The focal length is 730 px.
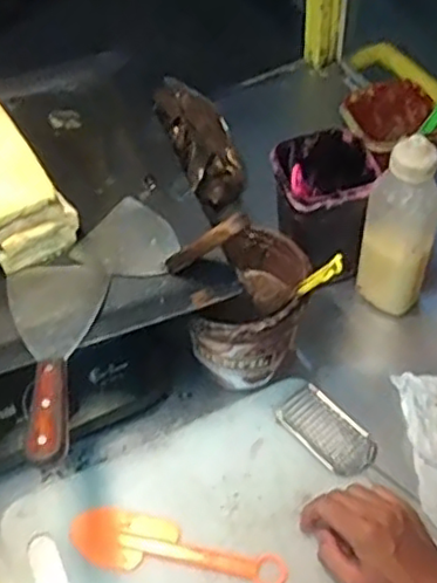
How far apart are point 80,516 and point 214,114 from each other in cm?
55.8

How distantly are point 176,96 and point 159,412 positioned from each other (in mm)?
461

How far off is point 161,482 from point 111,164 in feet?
1.098

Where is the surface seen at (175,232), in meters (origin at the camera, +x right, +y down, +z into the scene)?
(-0.042, -0.057, 0.695)

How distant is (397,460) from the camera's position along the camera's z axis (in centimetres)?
69.0

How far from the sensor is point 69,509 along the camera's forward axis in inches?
26.86

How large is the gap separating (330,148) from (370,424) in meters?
0.288

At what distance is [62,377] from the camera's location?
1.927 feet

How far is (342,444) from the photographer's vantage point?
700 millimetres

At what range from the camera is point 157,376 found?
29.46 inches

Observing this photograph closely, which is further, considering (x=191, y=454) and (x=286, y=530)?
(x=191, y=454)

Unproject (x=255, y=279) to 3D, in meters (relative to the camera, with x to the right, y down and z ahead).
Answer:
(0.039, -0.013, 0.754)

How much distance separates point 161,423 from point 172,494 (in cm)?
7.3

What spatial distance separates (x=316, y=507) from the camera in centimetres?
62.4

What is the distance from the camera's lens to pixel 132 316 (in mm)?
638

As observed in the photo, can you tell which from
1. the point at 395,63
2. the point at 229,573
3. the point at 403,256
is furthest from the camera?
the point at 395,63

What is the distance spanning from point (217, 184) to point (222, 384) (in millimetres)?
275

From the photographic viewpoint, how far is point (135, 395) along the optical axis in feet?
2.398

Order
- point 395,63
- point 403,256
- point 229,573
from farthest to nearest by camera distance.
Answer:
point 395,63
point 403,256
point 229,573

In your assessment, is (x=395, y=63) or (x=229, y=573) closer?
(x=229, y=573)

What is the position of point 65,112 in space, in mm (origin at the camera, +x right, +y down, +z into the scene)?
(-172, -200, 808)

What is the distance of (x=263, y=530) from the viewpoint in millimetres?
653

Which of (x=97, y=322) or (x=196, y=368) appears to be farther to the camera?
(x=196, y=368)
